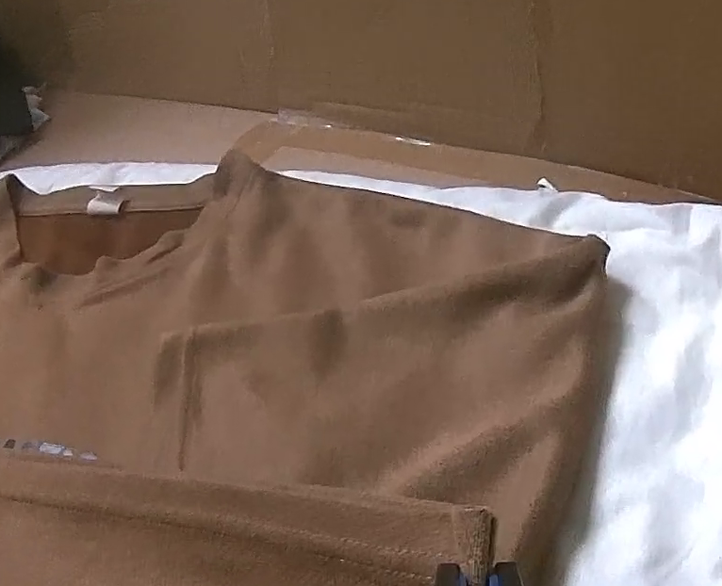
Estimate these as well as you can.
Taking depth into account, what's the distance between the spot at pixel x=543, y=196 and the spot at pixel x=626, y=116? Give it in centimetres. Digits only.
6.7
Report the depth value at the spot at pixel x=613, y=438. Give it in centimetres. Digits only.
22.8
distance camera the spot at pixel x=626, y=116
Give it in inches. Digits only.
13.5
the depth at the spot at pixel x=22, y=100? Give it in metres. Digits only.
0.615
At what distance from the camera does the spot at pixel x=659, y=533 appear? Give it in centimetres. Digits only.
19.7
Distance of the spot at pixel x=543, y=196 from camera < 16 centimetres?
no
